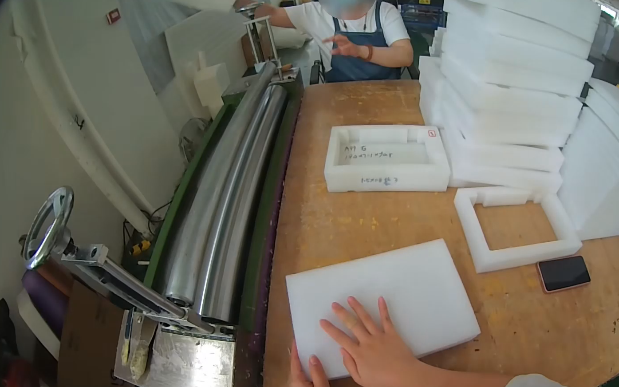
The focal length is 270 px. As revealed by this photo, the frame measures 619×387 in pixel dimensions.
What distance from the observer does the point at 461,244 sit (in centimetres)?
51.5

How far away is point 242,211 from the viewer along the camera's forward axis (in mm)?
598

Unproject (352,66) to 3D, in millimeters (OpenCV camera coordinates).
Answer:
(159, -540, 1052)

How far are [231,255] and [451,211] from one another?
0.50 meters

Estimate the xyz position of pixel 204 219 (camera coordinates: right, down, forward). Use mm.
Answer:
(-182, 40, 443)

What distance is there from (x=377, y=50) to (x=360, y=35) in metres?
0.10

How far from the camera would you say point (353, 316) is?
38.5cm

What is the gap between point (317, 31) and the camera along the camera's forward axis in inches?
39.31

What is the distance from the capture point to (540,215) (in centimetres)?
51.1

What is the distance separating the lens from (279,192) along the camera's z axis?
697mm

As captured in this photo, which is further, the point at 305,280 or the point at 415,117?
the point at 415,117

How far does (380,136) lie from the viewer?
2.394ft

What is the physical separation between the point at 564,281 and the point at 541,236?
39.6cm

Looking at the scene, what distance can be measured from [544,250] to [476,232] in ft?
0.60

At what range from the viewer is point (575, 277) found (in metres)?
0.57

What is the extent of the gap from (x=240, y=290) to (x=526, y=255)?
0.59 m

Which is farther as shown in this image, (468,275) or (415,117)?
(415,117)

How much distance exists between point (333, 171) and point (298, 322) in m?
0.36

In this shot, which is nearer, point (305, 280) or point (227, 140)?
point (305, 280)

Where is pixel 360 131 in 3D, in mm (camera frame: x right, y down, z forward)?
(138, -176, 744)

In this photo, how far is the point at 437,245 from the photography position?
18.00 inches
